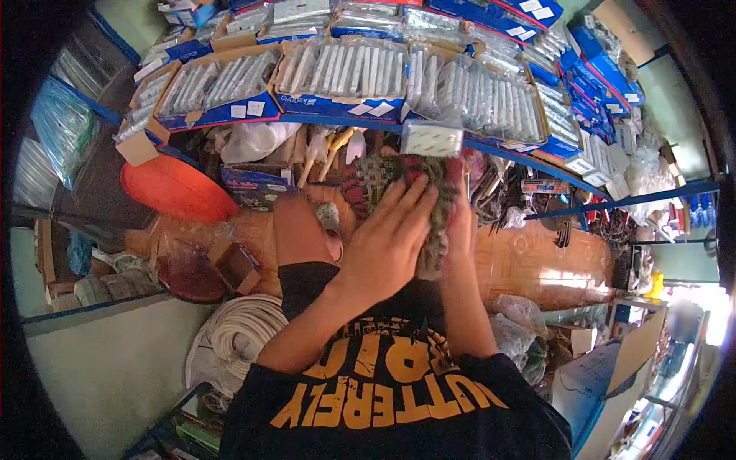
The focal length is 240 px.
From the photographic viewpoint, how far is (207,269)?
885 millimetres

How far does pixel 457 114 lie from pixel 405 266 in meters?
0.262

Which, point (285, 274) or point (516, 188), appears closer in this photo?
point (285, 274)

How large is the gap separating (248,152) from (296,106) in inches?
20.41

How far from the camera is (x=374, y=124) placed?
396 millimetres

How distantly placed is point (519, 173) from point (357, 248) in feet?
3.409

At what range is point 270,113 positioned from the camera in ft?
1.186

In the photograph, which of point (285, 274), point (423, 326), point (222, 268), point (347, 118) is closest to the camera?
point (347, 118)

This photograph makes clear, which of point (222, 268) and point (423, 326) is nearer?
point (423, 326)

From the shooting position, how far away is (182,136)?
24.23 inches

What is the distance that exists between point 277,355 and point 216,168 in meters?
0.769

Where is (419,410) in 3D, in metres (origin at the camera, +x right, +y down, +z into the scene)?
(0.050, 0.195, 0.205)

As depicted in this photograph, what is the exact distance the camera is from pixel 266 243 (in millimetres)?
1053

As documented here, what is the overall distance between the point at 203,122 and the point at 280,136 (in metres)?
0.397

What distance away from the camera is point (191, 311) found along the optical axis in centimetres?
78.4

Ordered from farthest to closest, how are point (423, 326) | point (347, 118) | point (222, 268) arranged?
point (222, 268) > point (423, 326) > point (347, 118)

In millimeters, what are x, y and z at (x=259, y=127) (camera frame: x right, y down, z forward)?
(-381, -350, 659)

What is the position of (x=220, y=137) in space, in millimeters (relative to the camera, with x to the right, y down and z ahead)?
(-568, -356, 684)

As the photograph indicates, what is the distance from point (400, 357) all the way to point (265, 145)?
745mm

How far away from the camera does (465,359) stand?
1.148 feet

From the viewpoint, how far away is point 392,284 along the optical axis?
0.259m

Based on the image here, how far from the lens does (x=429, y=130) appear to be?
10.86 inches

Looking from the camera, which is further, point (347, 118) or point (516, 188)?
point (516, 188)
